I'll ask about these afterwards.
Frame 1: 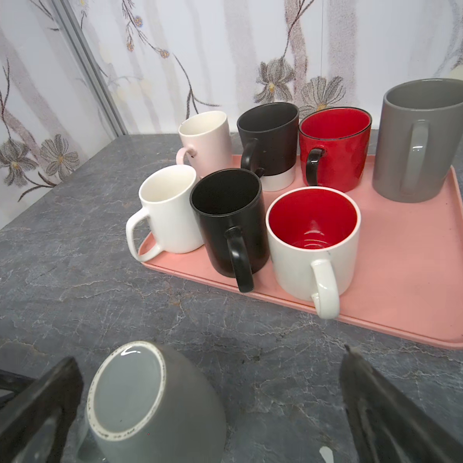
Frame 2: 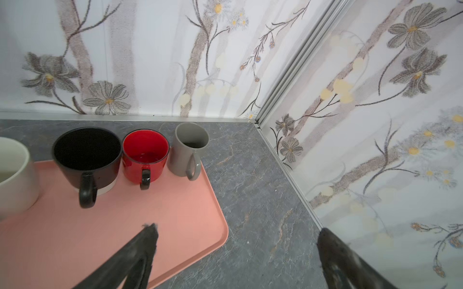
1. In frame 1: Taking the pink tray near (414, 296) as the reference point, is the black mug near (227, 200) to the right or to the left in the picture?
left
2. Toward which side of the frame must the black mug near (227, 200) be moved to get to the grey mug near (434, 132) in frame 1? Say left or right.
right
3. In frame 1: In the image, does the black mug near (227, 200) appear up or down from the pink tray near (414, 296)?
up
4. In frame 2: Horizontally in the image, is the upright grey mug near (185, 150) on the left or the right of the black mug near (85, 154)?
right
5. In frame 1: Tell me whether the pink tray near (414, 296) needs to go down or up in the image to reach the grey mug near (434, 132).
up
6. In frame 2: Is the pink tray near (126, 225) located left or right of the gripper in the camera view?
left
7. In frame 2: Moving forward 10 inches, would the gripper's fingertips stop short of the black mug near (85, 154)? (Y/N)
N
